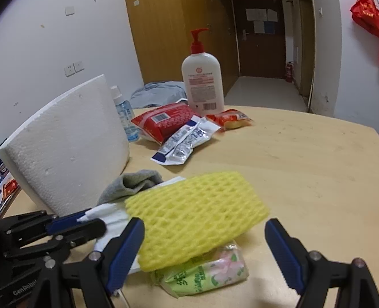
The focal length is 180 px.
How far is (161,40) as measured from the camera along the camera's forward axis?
1400 millimetres

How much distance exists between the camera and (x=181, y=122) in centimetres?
32.7

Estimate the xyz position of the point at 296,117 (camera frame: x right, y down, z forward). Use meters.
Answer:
(0.237, -0.091, 0.339)

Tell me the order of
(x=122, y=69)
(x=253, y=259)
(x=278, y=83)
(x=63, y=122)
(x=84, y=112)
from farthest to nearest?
(x=278, y=83)
(x=122, y=69)
(x=84, y=112)
(x=63, y=122)
(x=253, y=259)

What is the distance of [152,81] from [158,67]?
0.180 m

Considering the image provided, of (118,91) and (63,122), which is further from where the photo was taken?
(118,91)

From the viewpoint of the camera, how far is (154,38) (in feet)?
4.600

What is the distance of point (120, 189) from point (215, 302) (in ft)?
0.439

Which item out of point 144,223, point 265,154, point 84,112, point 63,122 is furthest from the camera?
point 265,154

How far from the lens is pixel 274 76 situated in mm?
3296

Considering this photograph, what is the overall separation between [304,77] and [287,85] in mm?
760

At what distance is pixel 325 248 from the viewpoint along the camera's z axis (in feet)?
0.395

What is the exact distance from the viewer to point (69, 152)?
7.17 inches

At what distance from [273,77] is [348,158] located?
387.8cm

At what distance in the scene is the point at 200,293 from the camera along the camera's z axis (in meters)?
0.122

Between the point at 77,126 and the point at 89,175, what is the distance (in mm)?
69

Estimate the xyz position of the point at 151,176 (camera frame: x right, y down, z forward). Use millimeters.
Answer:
(-38, 21, 168)

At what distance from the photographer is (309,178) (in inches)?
7.85

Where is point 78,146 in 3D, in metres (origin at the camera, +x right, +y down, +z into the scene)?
(-0.145, -0.013, 0.196)

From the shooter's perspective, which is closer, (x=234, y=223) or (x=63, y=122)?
(x=234, y=223)

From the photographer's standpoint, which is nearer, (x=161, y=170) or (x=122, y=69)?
(x=161, y=170)

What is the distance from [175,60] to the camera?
1.499 meters

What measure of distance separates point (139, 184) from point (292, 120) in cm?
33.3
